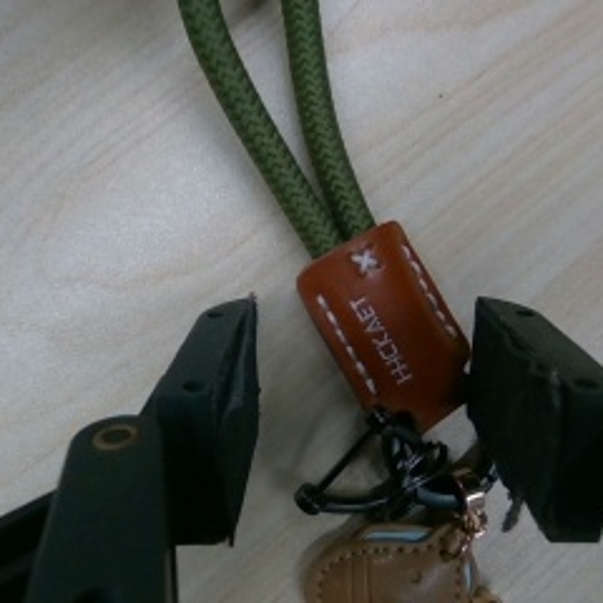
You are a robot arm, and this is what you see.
Width across the tan leather charm at pixel (378, 312), please. (Unit: inches)
Answer: ~1.0 inches.
Sanity check: how long is the tan leather charm at pixel (378, 312) really (inches)?
Answer: ~1.5 inches.
What depth would a depth sensor at the camera report for the tan leather charm at pixel (378, 312) (inches)?
Answer: ~4.0 inches.
